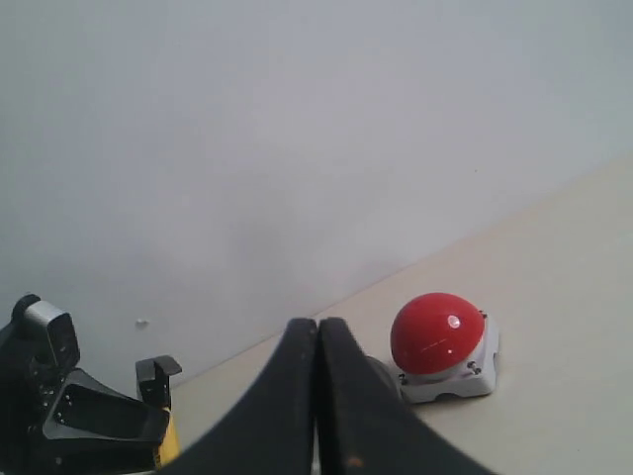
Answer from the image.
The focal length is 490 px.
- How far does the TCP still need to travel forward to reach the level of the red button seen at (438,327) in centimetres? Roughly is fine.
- 28 cm
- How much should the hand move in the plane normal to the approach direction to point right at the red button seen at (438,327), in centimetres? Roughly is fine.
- 12 cm right, 18 cm down
